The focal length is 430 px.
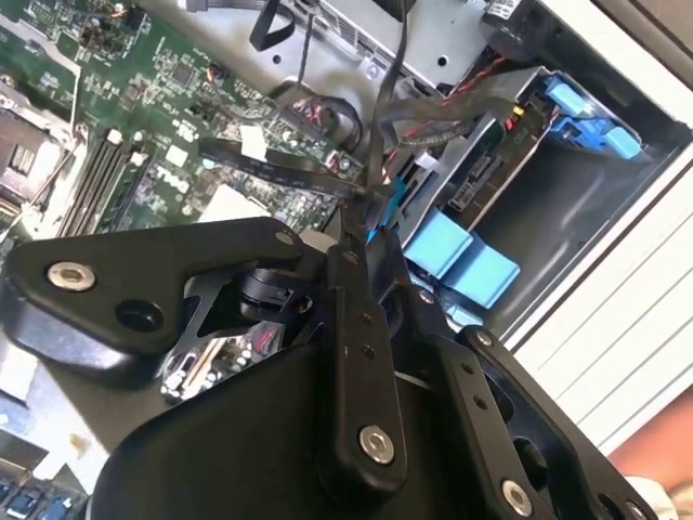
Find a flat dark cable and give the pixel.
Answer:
[285,164]

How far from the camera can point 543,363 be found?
16.16 inches

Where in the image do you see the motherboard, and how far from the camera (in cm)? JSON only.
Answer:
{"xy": [130, 119], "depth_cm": 31.0}

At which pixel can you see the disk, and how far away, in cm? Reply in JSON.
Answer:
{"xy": [459, 255], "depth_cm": 20.1}

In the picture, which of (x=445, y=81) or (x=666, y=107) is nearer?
(x=666, y=107)

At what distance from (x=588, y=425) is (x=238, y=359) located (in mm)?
358

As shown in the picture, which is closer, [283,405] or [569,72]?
[283,405]

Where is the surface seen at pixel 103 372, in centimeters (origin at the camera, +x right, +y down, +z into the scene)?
(-3.8, 1.8, 6.6)

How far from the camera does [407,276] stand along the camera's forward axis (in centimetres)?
13.0

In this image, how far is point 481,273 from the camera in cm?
20.6

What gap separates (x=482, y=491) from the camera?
6.4 centimetres

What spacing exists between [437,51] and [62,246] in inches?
8.23

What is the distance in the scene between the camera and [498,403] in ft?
0.34

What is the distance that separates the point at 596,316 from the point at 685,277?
82mm

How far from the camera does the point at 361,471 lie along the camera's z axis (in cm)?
5.9

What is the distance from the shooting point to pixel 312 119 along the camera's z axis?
306mm

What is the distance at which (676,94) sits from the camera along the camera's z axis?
166 millimetres

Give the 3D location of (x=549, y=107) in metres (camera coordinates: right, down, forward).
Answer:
(0.088, -0.065, 0.184)

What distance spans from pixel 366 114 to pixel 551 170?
0.445ft

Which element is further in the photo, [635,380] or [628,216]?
[635,380]
